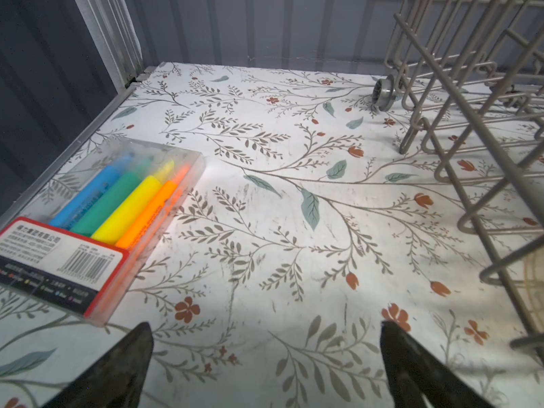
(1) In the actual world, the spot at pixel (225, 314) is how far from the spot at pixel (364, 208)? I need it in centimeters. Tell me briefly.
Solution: distance from the spot at pixel (225, 314) to the spot at pixel (364, 208) is roughly 13.1 cm
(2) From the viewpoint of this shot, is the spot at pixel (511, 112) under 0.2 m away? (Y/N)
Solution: N
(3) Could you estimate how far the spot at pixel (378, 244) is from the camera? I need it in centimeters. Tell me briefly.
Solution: In this image, the depth of the spot at pixel (378, 244) is roughly 17.2 cm.
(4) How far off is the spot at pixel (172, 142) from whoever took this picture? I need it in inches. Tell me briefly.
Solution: The estimated depth of the spot at pixel (172, 142) from the camera is 9.4 in.
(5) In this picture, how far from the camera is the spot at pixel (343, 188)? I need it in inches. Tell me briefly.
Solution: Looking through the camera, the spot at pixel (343, 188) is about 8.1 in away.
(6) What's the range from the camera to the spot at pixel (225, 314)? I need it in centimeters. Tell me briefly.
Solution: The z-distance from the camera to the spot at pixel (225, 314) is 13.9 cm.
